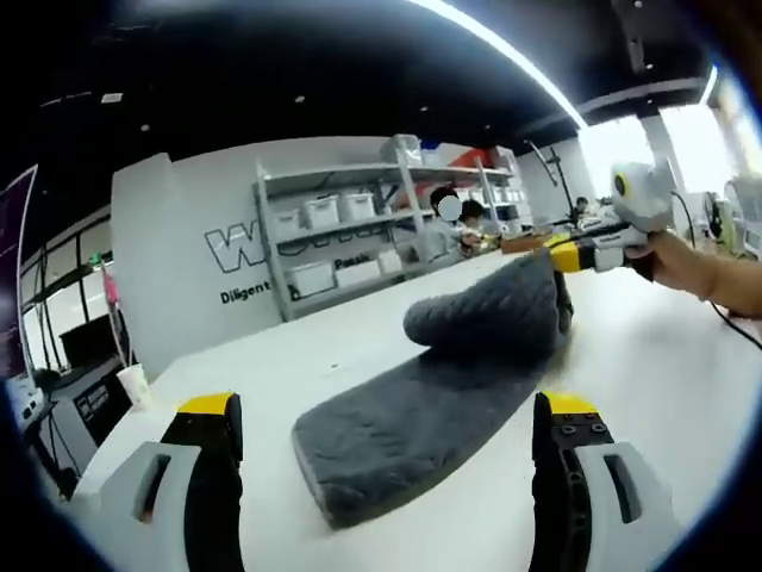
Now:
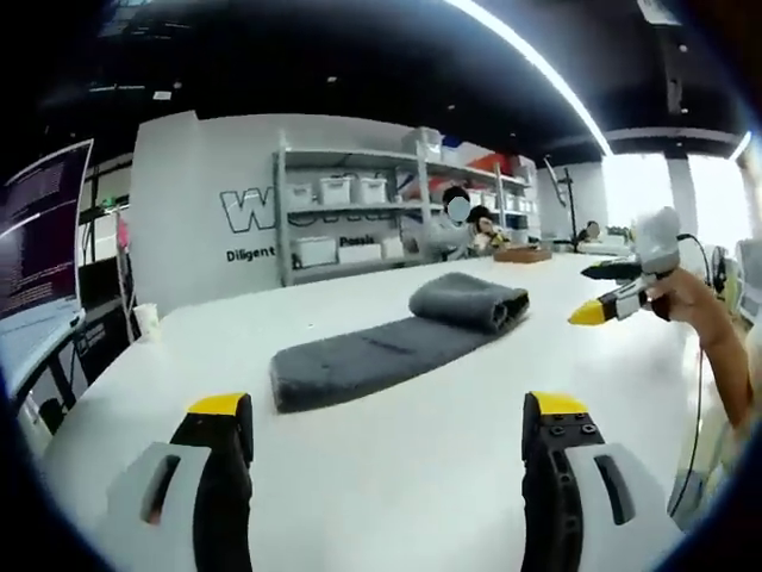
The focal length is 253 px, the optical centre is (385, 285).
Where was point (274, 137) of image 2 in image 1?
[251, 168]
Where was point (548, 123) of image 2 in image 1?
[520, 107]
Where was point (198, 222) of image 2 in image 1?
[186, 267]
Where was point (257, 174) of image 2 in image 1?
[240, 208]
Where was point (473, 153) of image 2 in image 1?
[452, 152]
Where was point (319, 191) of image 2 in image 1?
[306, 215]
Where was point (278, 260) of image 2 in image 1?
[274, 294]
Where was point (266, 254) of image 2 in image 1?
[261, 290]
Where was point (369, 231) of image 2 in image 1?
[363, 249]
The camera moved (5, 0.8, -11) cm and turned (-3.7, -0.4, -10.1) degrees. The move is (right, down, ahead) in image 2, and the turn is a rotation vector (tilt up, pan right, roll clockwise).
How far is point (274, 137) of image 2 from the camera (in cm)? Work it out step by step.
Match in image 1: (251, 168)
Lens distortion: too large to triangulate
Depth by eye ≈ 232.0 cm
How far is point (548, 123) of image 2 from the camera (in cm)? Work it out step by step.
Match in image 1: (520, 107)
Lens distortion: too large to triangulate
Depth by eye ≈ 288.2 cm
